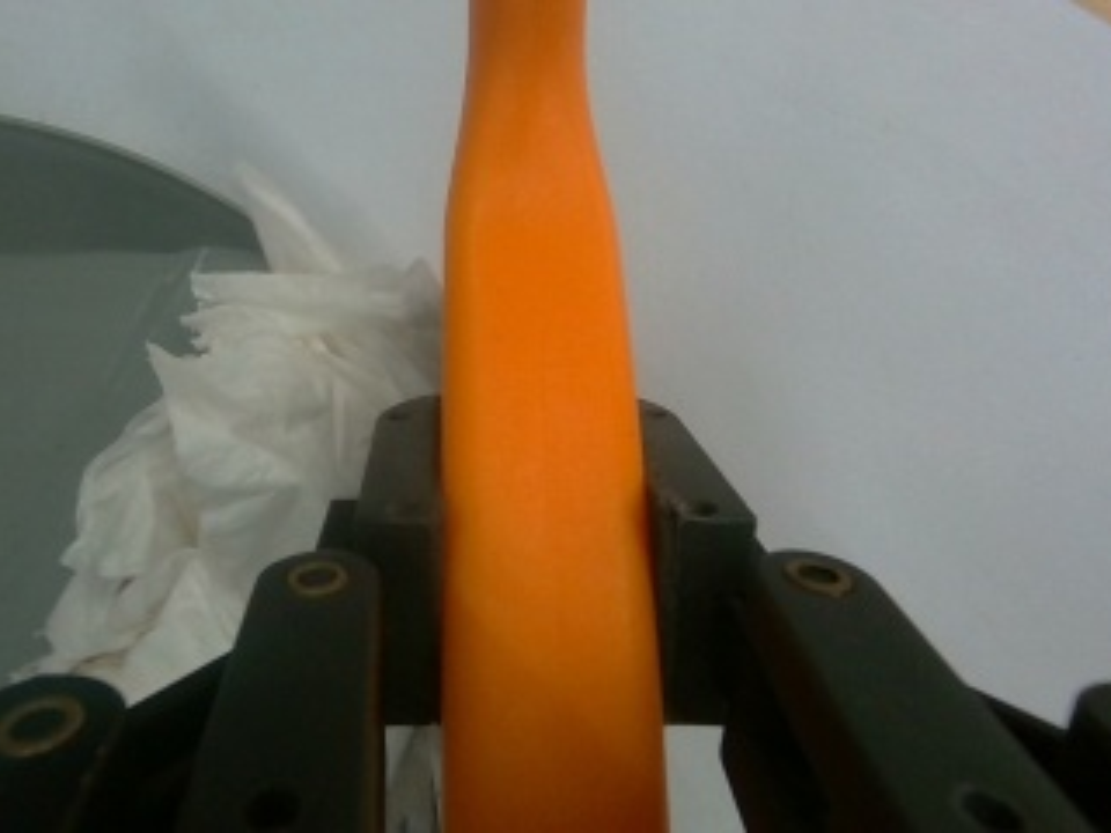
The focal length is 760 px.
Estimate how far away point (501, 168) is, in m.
0.101
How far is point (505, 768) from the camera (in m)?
0.072
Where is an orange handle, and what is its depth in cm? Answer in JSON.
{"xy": [553, 713], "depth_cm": 7.3}
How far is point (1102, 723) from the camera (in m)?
0.055
